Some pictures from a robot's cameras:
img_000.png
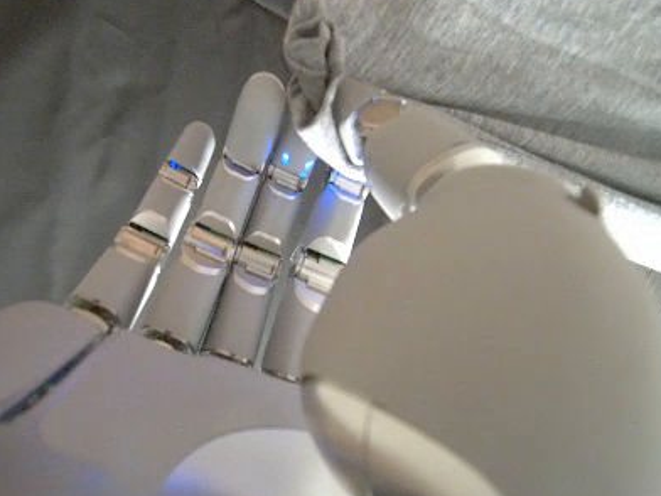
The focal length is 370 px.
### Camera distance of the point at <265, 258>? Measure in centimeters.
Looks like 11.8 centimeters.

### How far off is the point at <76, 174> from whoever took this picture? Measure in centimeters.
It's about 39.6 centimeters away.

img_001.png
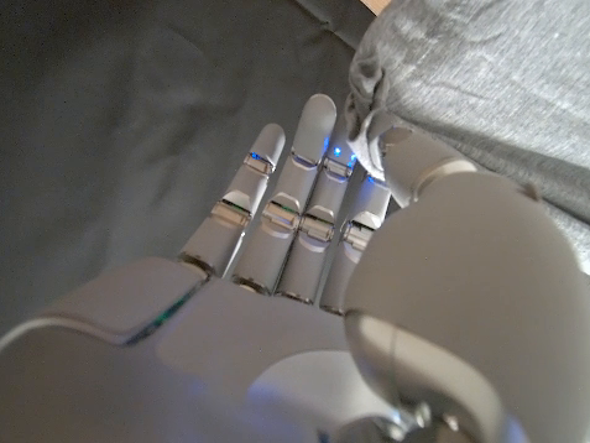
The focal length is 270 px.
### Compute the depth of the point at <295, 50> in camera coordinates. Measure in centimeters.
Roughly 33.7 centimeters from the viewpoint.

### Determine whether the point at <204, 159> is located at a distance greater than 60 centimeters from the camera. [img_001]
No

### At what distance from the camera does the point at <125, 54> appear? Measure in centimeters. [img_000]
39.7 centimeters, roughly.

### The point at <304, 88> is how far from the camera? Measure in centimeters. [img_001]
Maybe 35.5 centimeters.

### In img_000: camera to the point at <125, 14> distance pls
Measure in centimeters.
The point at <125, 14> sits about 38.8 centimeters away.

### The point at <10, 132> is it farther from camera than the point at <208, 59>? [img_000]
No

